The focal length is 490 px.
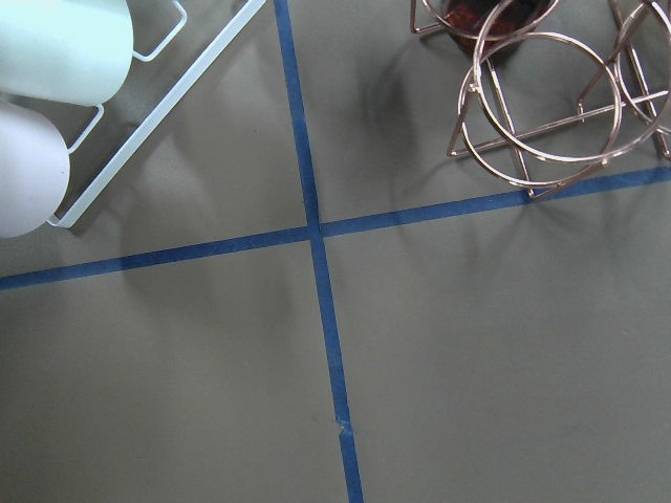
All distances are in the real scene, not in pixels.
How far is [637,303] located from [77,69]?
35.5 cm

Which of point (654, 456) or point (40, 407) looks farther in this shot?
point (40, 407)

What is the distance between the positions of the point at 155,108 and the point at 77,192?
0.088 meters

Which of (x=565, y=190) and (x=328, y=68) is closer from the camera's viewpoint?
(x=565, y=190)

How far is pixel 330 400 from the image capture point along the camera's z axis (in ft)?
1.092

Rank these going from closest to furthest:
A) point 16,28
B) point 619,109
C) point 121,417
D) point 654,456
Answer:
point 16,28, point 619,109, point 654,456, point 121,417

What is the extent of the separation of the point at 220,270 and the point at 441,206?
6.31 inches

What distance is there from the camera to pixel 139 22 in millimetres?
359

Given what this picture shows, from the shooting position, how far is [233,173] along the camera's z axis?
34.8cm

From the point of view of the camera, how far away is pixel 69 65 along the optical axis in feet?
0.806

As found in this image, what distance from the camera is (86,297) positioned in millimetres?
358

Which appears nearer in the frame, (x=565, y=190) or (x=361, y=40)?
(x=565, y=190)

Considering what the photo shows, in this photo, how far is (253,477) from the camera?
0.337 meters

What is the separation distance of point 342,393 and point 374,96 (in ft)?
0.673

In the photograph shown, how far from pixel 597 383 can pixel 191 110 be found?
33.3cm

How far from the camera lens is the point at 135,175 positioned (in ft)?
1.172

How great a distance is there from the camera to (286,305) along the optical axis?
33.9 centimetres

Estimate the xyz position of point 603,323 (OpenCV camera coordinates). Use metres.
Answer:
(0.172, 0.044, 0.314)

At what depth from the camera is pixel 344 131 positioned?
1.114ft

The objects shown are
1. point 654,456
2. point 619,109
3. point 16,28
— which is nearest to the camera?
point 16,28

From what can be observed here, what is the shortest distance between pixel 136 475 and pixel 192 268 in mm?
153

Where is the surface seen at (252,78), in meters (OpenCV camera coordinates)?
(-0.060, -0.126, 0.349)

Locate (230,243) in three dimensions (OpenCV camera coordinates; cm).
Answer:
(-7.5, -0.8, 34.6)
